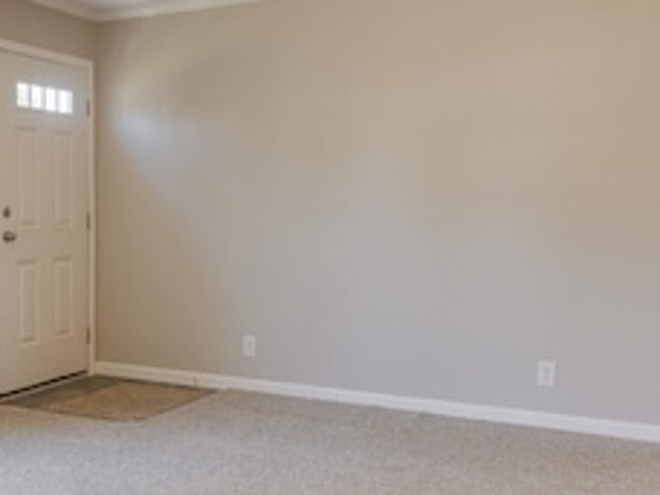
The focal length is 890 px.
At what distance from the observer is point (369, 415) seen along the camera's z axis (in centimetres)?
501

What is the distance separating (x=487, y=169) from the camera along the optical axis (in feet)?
16.6

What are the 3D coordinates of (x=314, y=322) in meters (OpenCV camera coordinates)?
(-0.13, 0.44, 5.36)

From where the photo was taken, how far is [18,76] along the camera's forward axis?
499 cm

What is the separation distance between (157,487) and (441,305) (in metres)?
2.10

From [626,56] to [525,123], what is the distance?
0.54m

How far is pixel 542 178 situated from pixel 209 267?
6.37 ft

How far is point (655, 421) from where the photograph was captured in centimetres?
484

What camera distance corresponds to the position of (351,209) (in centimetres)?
527

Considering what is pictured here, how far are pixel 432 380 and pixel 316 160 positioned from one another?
4.51 ft

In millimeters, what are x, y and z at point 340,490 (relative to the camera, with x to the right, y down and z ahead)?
(8, 968, 3735)

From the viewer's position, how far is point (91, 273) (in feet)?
18.8

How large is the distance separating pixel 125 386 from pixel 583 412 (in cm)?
250

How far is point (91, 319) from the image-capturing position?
5.77 m

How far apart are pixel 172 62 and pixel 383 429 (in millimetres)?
2571

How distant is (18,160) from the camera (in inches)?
197

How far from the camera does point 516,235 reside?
502 cm

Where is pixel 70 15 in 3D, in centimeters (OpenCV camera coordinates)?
(-165, -149, 544)
